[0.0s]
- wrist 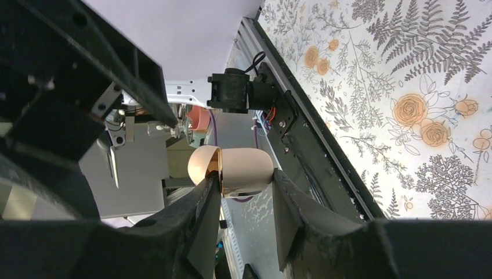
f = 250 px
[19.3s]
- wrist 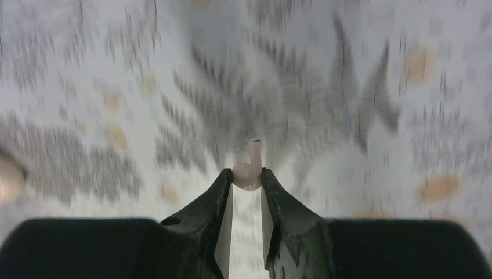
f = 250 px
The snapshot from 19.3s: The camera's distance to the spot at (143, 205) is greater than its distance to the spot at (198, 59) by 7.3 centimetres.
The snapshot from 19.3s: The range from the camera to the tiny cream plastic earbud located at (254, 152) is 13.8 centimetres.
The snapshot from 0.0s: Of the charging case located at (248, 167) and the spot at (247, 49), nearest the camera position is the charging case located at (248, 167).
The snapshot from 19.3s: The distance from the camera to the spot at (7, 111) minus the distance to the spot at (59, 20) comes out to 4.2 centimetres.
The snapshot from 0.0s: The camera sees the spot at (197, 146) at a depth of 110.9 centimetres.
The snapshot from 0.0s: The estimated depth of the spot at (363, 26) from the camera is 36.3 centimetres.
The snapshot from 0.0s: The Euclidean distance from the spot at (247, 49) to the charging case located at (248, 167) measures 63.9 centimetres.
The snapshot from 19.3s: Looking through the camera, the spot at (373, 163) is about 15.1 centimetres away.
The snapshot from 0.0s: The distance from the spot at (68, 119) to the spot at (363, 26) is 38.3 centimetres.
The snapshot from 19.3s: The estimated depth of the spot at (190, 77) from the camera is 14.1 centimetres.
